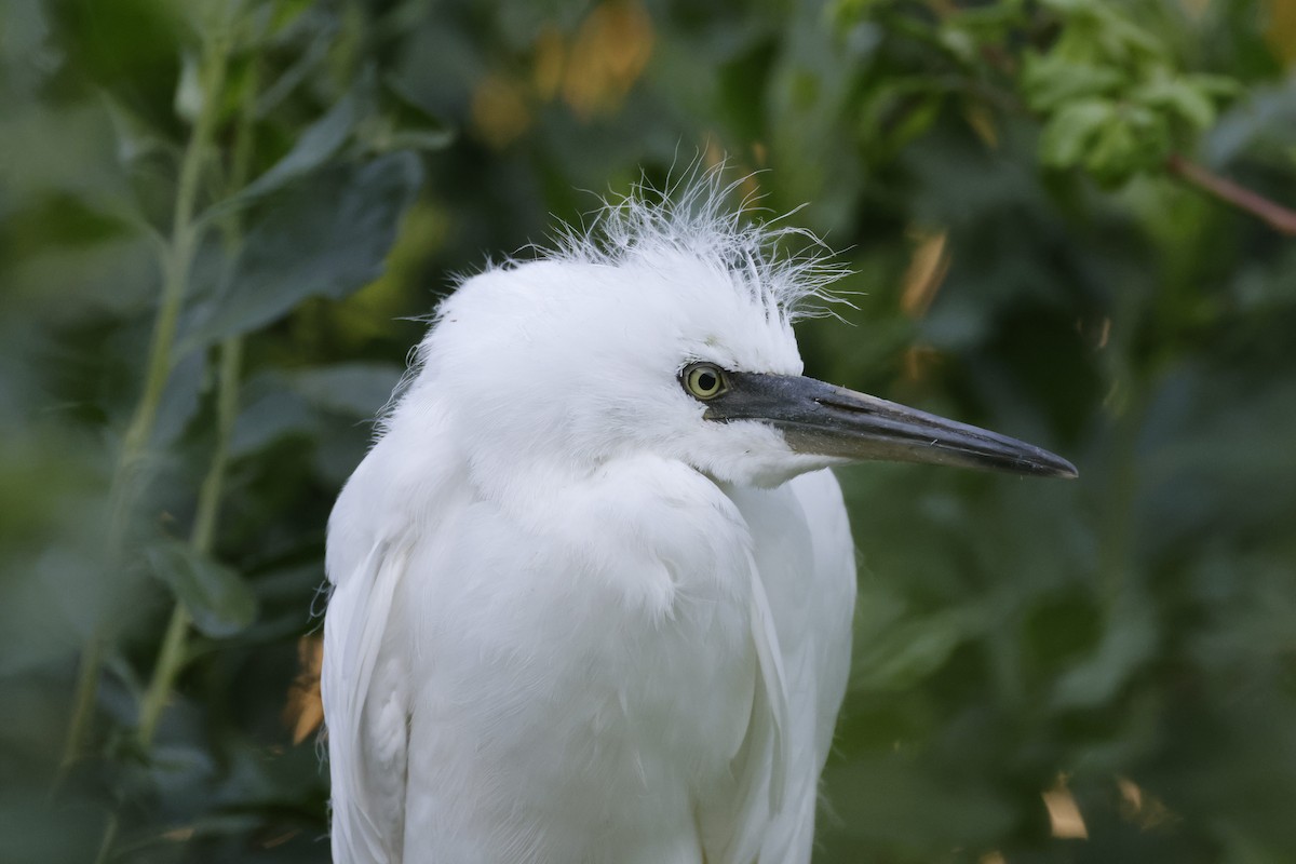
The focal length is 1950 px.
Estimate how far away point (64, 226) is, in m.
0.470
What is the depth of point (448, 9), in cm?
60.9
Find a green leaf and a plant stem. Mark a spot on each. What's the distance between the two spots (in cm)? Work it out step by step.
Green leaf: at (313, 245), depth: about 47.1 cm
Plant stem: at (153, 376), depth: about 46.8 cm
Gap across the image: about 4.9 cm
Depth gap = 47.1 - 46.8 = 0.3 cm
Distance = sqrt(gap across the image^2 + depth gap^2) = sqrt(4.9^2 + 0.3^2) = 4.9 cm
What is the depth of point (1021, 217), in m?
0.563
